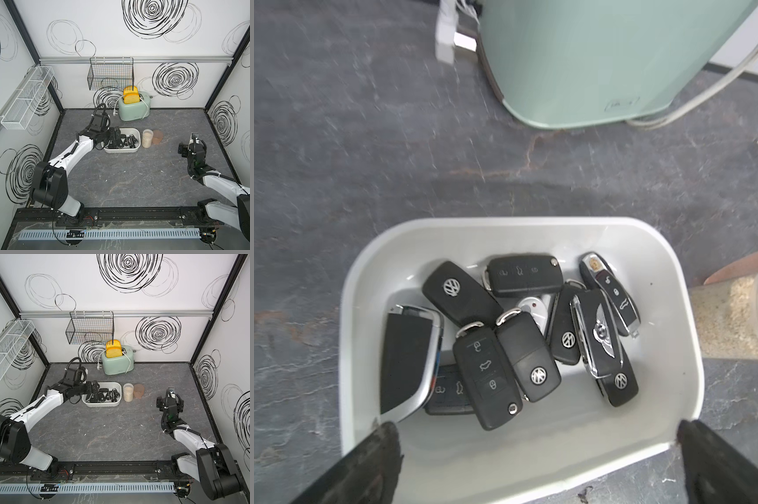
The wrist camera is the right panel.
Tell me the distance between the camera and the box near [522, 223]. Measure in millimetres. No need to be exact. Answer: Approx. 211 mm.
Quick one: in the hand's frame, is the box near [522, 223] up or down from the tool line, and how far? Measure in millimetres. No need to be exact. Answer: Up: 19 mm.
Before grasping the box near [522, 223], should you move the gripper right? Answer: No.
